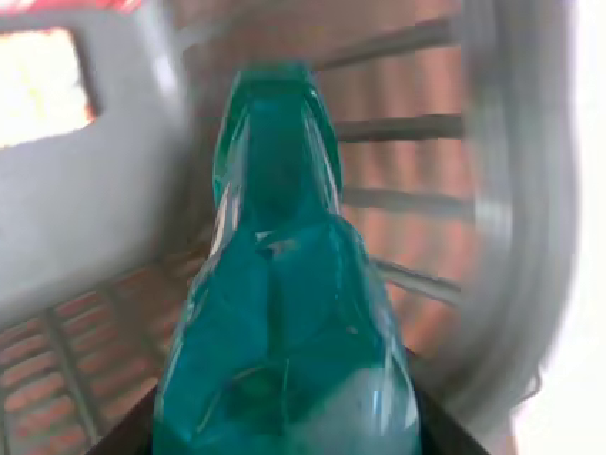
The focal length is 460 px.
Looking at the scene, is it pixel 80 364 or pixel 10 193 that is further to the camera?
pixel 10 193

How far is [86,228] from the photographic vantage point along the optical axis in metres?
0.29

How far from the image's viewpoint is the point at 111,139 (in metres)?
0.29

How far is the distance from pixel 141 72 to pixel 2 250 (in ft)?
0.46

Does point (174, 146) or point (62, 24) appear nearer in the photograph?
point (62, 24)

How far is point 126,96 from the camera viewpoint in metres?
0.29

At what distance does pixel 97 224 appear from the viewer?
293mm

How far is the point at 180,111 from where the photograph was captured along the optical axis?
0.31m

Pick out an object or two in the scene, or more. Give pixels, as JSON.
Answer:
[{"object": "teal pouch", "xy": [285, 308]}]

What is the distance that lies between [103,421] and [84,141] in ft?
0.57

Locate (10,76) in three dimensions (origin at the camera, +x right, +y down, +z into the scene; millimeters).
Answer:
(-166, -86, 255)

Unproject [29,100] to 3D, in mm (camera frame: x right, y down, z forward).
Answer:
(-160, -74, 263)

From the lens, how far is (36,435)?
183 millimetres

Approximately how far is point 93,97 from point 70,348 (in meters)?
0.15

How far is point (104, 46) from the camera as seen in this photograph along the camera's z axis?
0.927ft

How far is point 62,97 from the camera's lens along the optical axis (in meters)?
0.27

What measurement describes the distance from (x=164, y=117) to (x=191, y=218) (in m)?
0.07
